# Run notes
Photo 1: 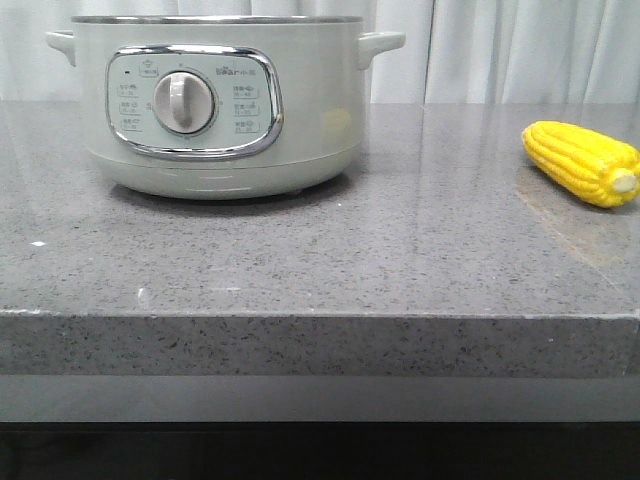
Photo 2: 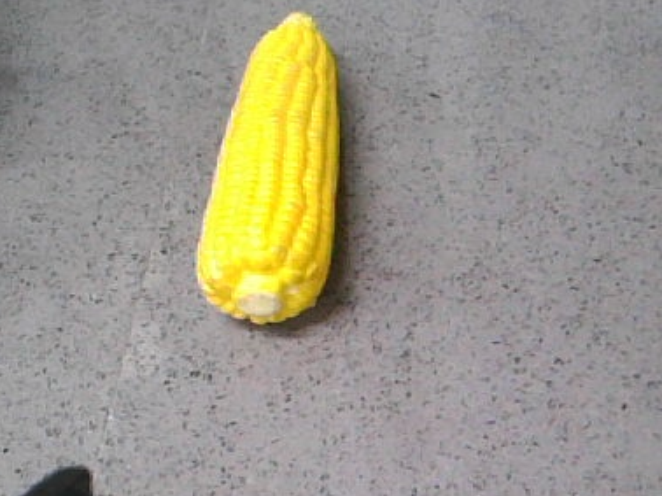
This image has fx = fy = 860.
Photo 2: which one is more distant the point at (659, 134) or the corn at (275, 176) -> the point at (659, 134)
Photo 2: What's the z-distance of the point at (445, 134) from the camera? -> 40.8 cm
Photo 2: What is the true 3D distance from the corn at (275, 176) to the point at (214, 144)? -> 9.4 cm
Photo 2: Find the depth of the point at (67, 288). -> 36.4 cm
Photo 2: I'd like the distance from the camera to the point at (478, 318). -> 33.4 cm
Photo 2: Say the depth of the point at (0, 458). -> 31.3 cm
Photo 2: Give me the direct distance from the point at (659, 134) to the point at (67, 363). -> 27.6 cm
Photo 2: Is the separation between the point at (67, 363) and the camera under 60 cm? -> yes
